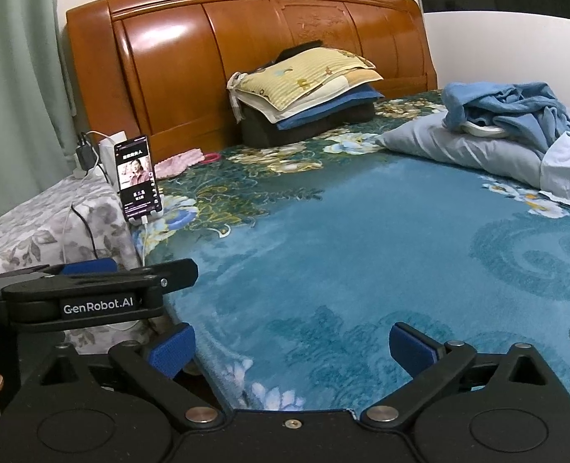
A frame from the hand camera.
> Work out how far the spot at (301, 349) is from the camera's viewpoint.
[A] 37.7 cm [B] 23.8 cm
[B] 23.8 cm
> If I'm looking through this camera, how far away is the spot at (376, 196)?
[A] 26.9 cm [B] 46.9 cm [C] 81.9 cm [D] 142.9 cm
[B] 46.9 cm
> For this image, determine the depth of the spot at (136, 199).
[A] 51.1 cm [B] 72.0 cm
[A] 51.1 cm
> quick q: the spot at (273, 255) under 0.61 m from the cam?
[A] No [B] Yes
[B] Yes
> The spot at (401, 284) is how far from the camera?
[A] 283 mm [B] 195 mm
[A] 283 mm
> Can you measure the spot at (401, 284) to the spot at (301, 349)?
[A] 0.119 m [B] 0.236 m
[A] 0.119 m
